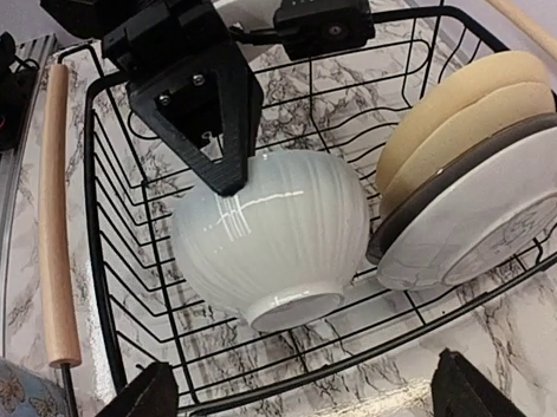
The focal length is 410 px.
Q: How much does the wrist need to advance for the fingertips to be even with the grey butterfly mug? In inches, please. Leave out the unit.
A: 2.5
Q: Ignoring left-right and up-down, how far ahead of the fingers along the gripper's axis is the plate at (x=520, y=182)? In inches, please. Leave out the unit.
A: 5.9
Q: is the white bowl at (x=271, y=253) left of the jaws
Answer yes or no.
A: yes
